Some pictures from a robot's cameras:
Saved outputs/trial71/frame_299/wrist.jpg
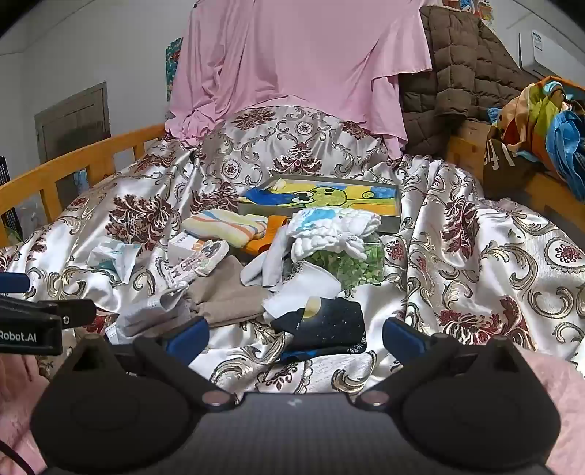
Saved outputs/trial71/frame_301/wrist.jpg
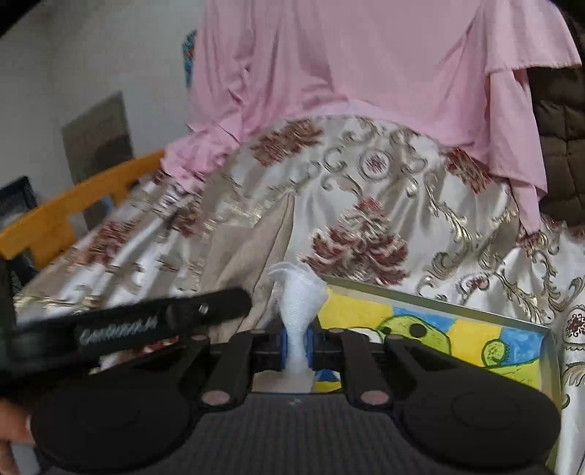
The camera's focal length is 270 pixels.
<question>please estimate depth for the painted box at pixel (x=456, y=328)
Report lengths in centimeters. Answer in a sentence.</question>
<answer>I'd estimate 29 centimeters.</answer>
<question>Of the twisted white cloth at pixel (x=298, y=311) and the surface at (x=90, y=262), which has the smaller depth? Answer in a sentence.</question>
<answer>The twisted white cloth at pixel (x=298, y=311) is closest.</answer>
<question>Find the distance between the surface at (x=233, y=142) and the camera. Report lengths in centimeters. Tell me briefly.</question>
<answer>About 75 centimeters.</answer>
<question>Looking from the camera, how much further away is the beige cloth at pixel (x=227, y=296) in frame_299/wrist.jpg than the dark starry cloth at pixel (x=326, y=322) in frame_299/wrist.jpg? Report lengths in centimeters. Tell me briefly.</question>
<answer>7 centimeters.</answer>
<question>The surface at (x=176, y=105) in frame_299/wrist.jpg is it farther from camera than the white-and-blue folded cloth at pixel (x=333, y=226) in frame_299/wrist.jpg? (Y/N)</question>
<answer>Y</answer>
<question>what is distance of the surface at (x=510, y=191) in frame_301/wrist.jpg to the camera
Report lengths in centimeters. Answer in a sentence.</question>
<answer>The surface at (x=510, y=191) in frame_301/wrist.jpg sits about 39 centimeters away.</answer>
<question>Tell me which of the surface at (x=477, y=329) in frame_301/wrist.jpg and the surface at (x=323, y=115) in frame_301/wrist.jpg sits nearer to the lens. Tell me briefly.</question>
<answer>The surface at (x=477, y=329) in frame_301/wrist.jpg.</answer>
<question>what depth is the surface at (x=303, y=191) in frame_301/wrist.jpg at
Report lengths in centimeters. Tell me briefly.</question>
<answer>Approximately 44 centimeters.</answer>
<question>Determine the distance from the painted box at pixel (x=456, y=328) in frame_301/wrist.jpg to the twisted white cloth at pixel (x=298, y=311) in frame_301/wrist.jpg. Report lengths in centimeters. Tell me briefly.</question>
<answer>Straight line: 28 centimeters.</answer>
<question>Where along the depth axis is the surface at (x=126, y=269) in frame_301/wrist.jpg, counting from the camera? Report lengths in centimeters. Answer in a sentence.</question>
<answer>The camera is 34 centimeters from the surface at (x=126, y=269) in frame_301/wrist.jpg.</answer>
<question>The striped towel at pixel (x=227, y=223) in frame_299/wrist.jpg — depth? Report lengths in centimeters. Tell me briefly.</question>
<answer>42 centimeters or so.</answer>
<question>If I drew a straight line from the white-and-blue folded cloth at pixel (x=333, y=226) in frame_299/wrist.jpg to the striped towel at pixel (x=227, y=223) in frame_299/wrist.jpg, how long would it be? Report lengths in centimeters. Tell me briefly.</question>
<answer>~17 centimeters</answer>
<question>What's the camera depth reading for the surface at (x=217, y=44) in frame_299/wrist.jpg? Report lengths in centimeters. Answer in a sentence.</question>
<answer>It's 102 centimeters away.</answer>
